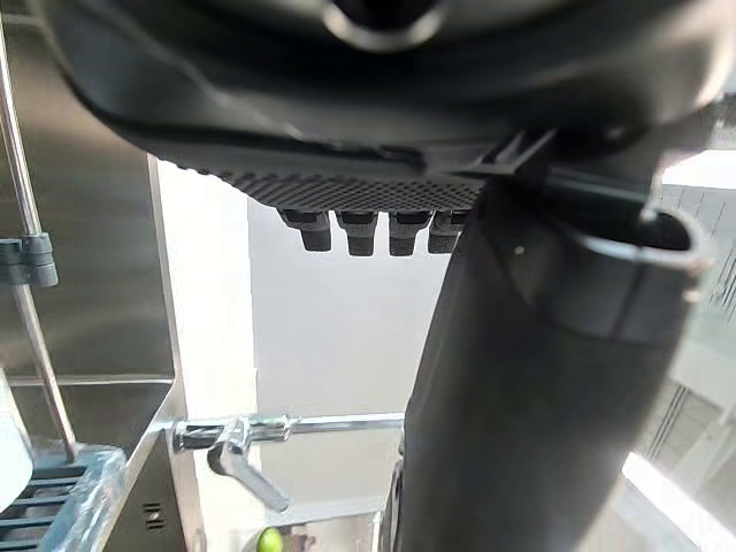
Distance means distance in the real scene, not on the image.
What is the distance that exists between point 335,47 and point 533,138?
2.7 cm

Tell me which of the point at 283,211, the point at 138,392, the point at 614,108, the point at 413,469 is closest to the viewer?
the point at 614,108

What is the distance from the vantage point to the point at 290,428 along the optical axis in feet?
1.500

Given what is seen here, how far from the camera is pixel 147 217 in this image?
1.127 feet

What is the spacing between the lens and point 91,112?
4.6 cm

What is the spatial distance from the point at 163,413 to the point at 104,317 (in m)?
0.121

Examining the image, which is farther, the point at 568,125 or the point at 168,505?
the point at 168,505

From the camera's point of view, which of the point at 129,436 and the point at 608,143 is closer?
the point at 608,143

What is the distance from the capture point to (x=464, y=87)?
4.0 centimetres

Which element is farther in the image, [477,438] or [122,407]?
[122,407]

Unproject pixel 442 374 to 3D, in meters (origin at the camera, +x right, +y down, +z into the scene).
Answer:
(0.010, 0.013, 0.058)

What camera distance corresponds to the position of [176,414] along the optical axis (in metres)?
0.421

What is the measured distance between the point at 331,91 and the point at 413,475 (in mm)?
63

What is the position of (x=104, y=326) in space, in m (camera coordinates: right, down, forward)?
(-0.292, 0.031, 0.358)

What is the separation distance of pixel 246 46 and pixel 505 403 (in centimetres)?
5.5

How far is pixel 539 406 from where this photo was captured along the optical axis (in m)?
0.047

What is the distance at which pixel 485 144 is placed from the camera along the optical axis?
0.046 meters

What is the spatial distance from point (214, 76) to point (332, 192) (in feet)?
0.119

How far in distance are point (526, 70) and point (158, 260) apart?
41.2cm

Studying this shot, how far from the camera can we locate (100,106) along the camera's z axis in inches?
1.72

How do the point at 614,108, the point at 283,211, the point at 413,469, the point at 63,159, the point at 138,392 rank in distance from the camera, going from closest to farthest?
the point at 614,108 → the point at 413,469 → the point at 283,211 → the point at 63,159 → the point at 138,392

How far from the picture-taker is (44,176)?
29.3cm

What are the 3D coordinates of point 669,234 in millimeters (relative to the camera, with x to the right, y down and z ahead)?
(35, -8, 42)
